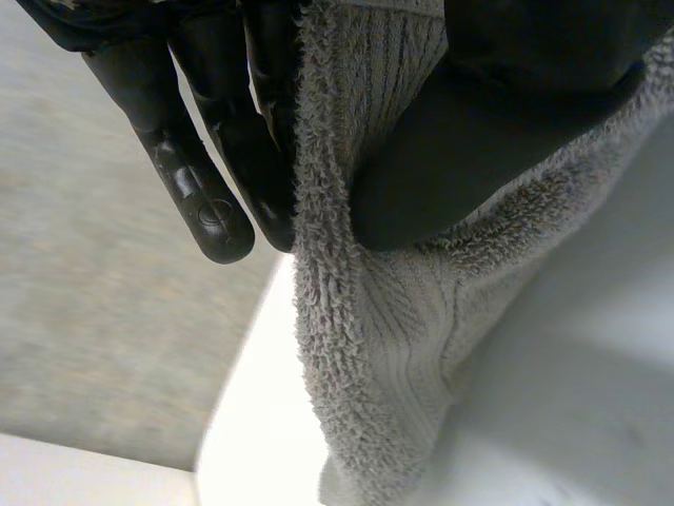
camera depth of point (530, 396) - 8in
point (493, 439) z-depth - 9in
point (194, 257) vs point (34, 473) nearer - point (34, 473)
